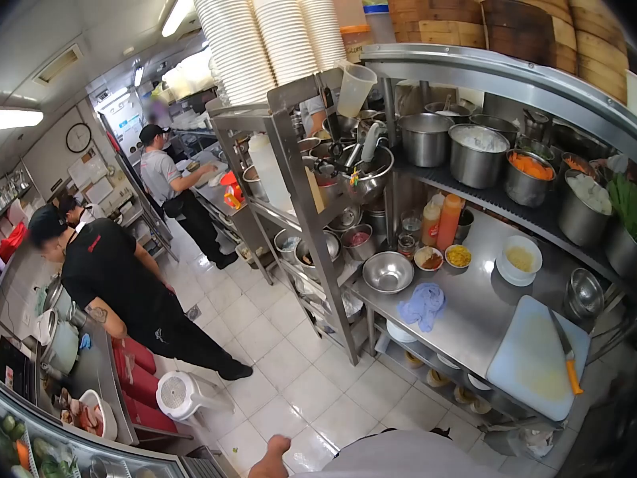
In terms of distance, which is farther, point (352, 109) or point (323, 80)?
point (352, 109)

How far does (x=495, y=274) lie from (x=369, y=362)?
0.993m

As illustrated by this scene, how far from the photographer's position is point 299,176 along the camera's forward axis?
516 millimetres

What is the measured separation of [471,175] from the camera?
0.488m

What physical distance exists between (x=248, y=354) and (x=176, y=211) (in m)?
1.232

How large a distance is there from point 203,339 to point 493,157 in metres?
1.654

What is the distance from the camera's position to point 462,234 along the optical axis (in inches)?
35.46

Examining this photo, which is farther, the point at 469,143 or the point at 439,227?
the point at 439,227

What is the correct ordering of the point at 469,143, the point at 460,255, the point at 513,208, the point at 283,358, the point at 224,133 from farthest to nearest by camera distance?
1. the point at 283,358
2. the point at 460,255
3. the point at 224,133
4. the point at 469,143
5. the point at 513,208

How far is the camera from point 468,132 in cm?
50.9

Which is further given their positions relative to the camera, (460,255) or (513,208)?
(460,255)

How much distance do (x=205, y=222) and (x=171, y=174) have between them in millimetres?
679

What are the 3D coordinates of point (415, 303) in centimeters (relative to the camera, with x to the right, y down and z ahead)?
(32.4, 21.3, 75.4)

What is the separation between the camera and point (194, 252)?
8.738ft

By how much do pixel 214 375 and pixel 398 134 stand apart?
1.853 meters

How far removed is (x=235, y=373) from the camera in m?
1.493

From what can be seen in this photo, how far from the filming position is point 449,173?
21.26 inches

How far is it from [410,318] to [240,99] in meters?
0.817

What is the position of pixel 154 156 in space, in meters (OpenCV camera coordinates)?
(-1.232, -0.628, 1.489)

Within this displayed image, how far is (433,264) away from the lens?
0.833 meters

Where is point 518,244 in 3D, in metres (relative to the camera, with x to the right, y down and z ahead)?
(0.831, 0.021, 0.770)

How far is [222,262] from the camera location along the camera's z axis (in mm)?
2325

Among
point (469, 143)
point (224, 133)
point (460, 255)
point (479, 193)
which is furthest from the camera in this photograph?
point (460, 255)
